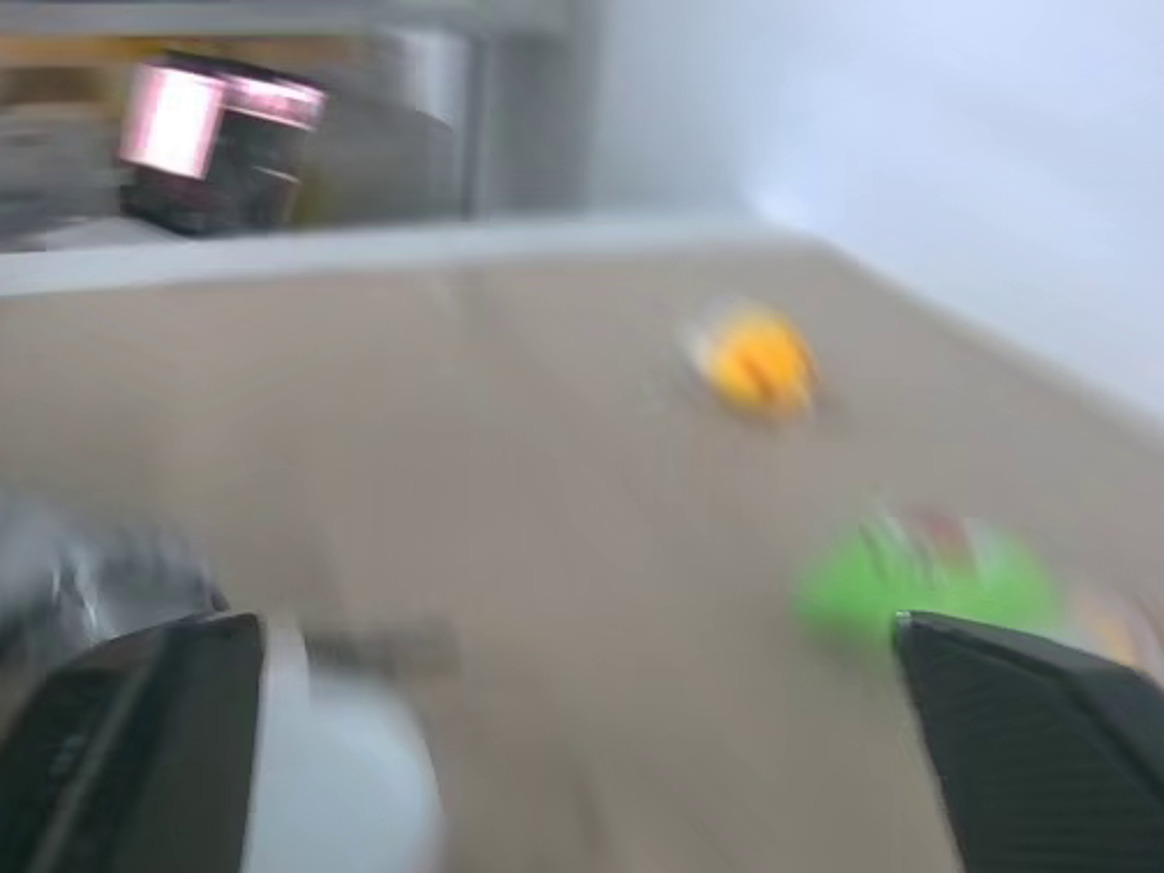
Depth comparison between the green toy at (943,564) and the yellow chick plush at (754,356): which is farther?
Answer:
The yellow chick plush is farther.
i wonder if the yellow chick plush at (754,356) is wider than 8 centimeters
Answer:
No.
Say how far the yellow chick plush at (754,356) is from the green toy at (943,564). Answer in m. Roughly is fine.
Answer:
Close to 0.23 meters.
